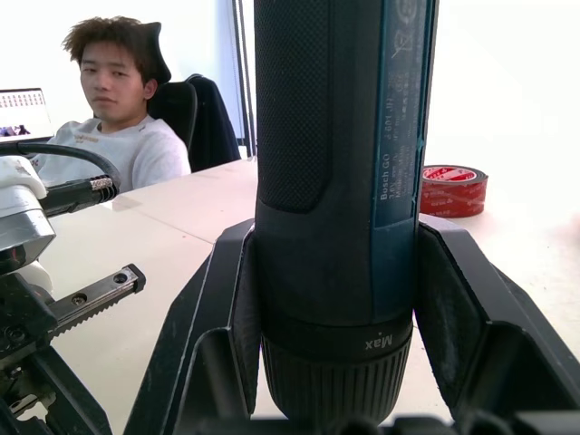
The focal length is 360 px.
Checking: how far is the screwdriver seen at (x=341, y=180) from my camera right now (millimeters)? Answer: roughly 67 mm
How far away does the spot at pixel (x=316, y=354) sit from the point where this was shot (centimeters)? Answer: roughly 7.9 cm
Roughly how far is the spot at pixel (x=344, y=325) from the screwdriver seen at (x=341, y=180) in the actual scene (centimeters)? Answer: roughly 3.1 cm
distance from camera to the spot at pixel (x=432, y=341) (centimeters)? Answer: roughly 7.4 cm
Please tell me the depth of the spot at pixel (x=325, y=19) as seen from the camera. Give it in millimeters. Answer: roughly 60 mm
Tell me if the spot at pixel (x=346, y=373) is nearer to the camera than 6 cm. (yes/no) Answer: no
